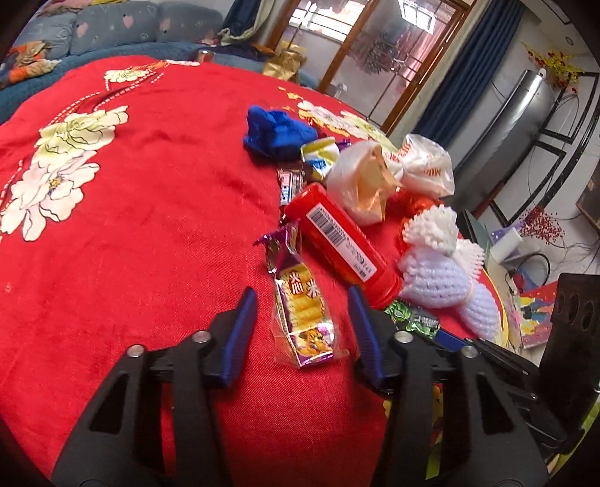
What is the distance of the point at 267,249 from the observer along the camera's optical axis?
13.3 centimetres

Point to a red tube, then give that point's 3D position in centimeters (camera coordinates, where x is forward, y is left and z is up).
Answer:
[338, 240], at (14.2, -2.4, -0.1)

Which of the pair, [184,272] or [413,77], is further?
[413,77]

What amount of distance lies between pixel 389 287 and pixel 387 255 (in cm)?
6.2

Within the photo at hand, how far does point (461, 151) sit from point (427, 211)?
2.219m

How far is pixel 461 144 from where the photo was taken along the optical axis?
5.350 ft

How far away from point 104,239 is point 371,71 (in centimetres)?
259.9

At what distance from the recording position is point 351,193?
171 millimetres

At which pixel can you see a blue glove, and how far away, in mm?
(278, 131), 200 mm

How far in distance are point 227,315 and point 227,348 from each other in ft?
0.069

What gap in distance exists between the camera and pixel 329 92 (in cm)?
215.3

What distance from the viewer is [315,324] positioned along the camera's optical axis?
114mm

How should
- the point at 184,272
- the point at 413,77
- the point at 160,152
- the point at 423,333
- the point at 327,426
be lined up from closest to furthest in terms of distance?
1. the point at 327,426
2. the point at 184,272
3. the point at 423,333
4. the point at 160,152
5. the point at 413,77

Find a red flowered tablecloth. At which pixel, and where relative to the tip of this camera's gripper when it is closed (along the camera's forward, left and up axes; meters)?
(131,225), offset (-0.014, 0.105, 0.043)

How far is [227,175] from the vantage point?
6.79 inches

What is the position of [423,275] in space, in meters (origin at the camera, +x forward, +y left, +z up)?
(0.154, -0.093, -0.027)

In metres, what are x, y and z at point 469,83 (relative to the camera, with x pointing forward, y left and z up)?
(1.206, -1.433, 1.312)

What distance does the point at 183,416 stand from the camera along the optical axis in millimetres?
42

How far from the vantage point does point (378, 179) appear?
172mm

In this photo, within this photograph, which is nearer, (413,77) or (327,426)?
(327,426)
